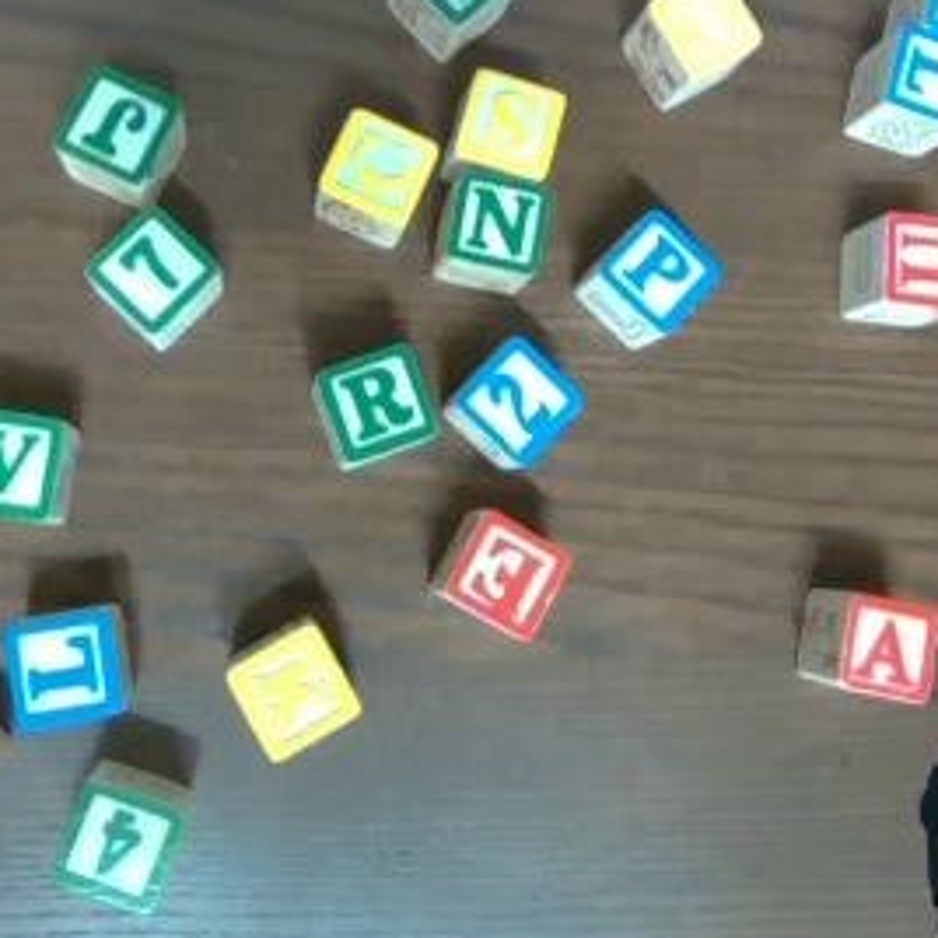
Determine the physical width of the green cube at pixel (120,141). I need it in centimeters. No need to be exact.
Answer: ~3 cm
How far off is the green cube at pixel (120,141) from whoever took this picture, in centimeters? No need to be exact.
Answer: ~34 cm
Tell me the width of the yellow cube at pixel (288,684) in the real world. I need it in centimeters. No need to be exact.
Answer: ~3 cm
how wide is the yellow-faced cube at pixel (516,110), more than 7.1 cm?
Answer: no
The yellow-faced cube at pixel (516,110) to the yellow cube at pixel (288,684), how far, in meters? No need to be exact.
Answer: ~0.19 m
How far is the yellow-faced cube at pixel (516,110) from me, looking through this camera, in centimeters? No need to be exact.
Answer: ~36 cm
